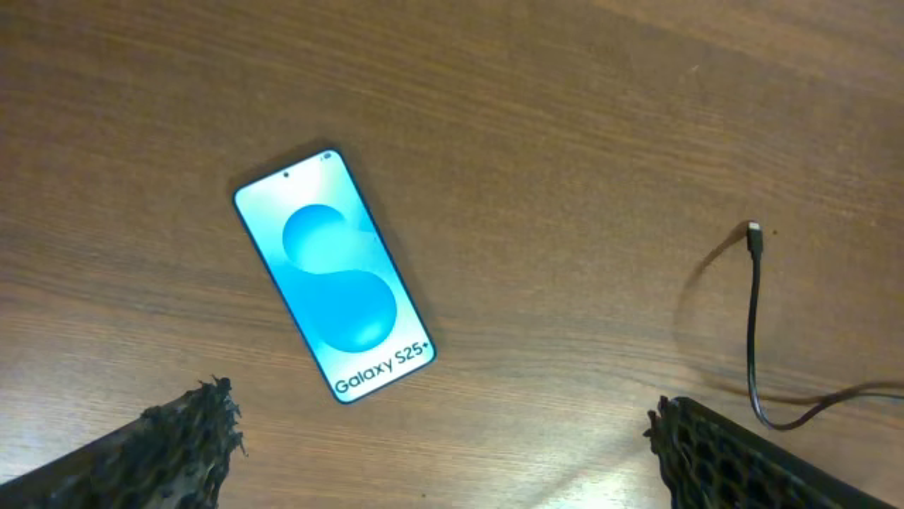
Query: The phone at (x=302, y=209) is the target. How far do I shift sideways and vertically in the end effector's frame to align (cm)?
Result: Left by 9.9 cm and down by 3.4 cm
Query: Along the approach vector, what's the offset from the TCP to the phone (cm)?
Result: 21.4 cm
